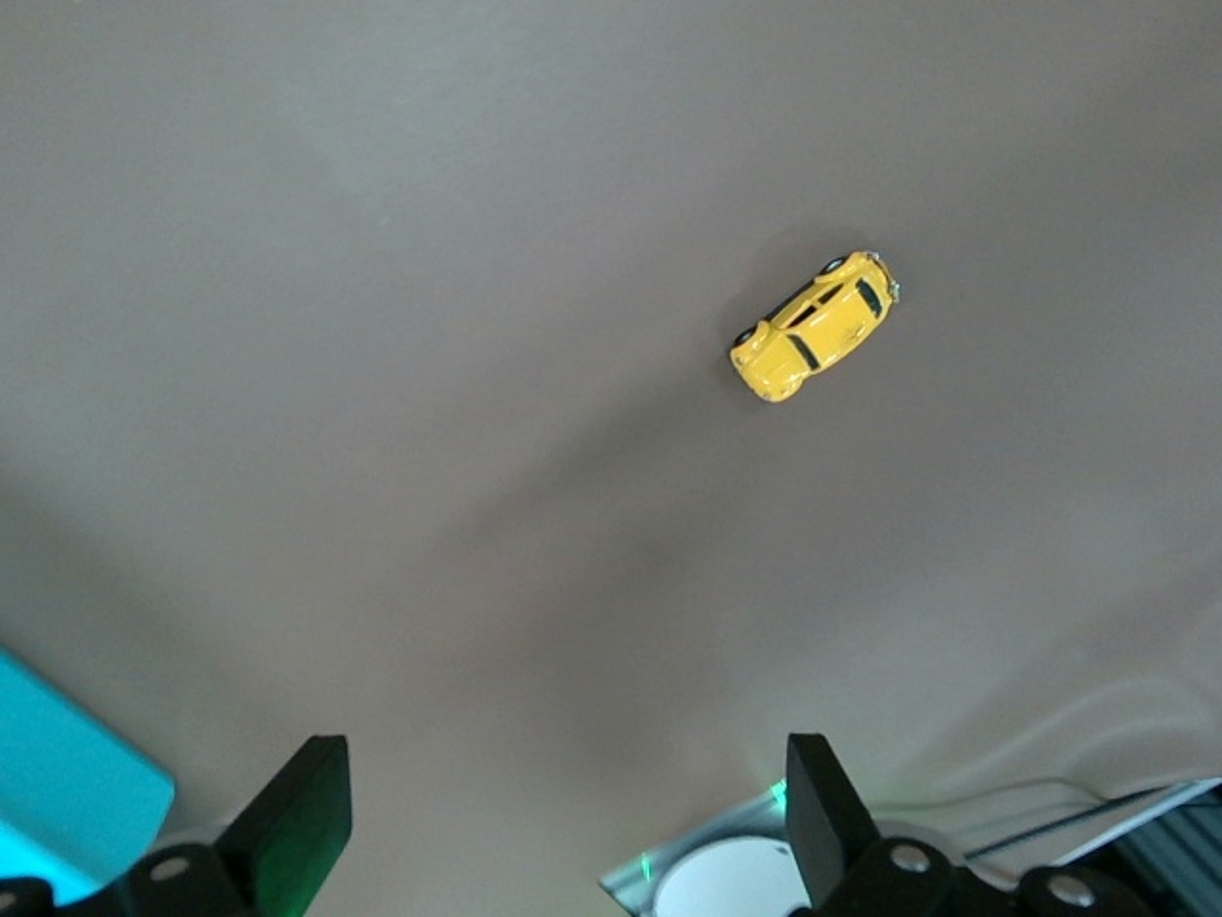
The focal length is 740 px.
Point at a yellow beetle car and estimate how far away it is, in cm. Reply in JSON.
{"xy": [833, 314], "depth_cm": 43.9}
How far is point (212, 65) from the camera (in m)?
0.387
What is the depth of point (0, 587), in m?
0.481
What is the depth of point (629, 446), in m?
0.492
